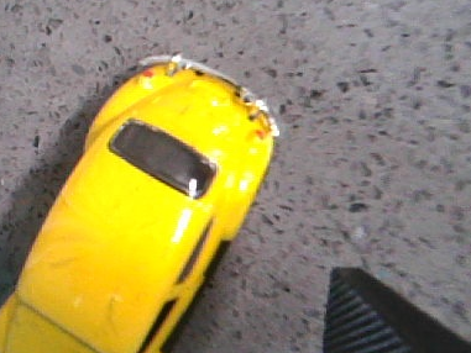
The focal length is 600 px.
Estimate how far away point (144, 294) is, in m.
0.140
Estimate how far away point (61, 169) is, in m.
0.185
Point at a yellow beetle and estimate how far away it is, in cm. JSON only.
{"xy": [163, 184], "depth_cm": 14.2}
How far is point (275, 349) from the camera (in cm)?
17.3
